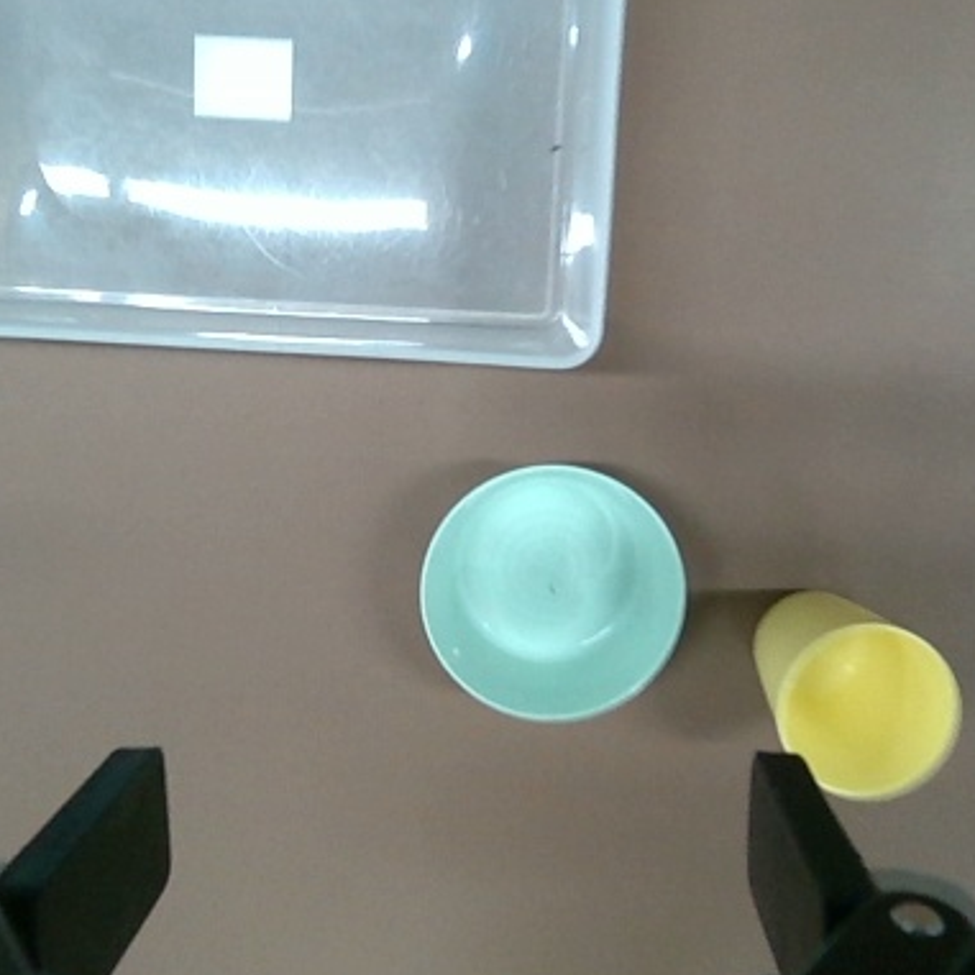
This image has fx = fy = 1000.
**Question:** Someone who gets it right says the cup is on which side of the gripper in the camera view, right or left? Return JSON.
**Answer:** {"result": "right"}

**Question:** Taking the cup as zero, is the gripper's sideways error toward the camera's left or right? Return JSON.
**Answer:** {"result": "left"}

